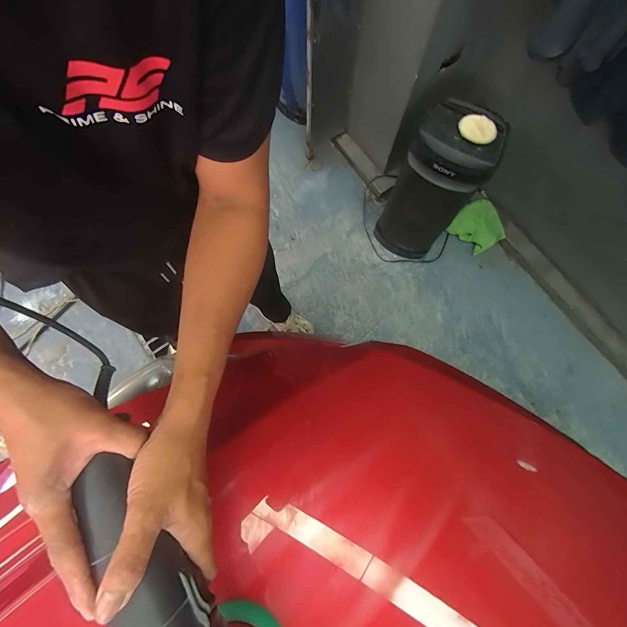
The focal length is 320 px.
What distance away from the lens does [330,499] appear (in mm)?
887

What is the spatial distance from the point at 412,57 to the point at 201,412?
4.342ft

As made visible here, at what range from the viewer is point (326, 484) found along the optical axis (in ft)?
2.88

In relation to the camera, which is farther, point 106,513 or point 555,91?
point 555,91

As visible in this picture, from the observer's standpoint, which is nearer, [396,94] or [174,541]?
[174,541]

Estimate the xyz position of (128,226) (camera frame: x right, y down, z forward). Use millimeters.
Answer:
(-210, -99, 362)

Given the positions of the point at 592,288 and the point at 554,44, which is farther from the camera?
the point at 592,288

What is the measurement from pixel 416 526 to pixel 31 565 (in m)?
1.51

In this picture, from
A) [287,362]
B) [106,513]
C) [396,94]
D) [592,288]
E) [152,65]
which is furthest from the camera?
[592,288]

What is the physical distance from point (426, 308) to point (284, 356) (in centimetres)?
101.6

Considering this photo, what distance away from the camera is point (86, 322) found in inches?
57.35

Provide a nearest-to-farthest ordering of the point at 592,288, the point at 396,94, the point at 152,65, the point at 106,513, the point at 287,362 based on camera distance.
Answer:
1. the point at 152,65
2. the point at 106,513
3. the point at 287,362
4. the point at 396,94
5. the point at 592,288

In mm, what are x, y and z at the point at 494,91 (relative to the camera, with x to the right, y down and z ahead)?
(628, -771, 1108)

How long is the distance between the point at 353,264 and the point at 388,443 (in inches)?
37.57

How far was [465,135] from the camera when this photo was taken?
1031 millimetres

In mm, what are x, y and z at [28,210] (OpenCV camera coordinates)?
(-229, -83, 256)

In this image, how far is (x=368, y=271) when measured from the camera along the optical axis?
1.59m

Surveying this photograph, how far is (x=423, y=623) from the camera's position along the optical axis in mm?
844

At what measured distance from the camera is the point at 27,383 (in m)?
0.25

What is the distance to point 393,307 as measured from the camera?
1.55 m

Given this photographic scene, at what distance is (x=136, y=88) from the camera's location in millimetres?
205

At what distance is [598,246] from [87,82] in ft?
5.29

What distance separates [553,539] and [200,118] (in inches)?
40.14
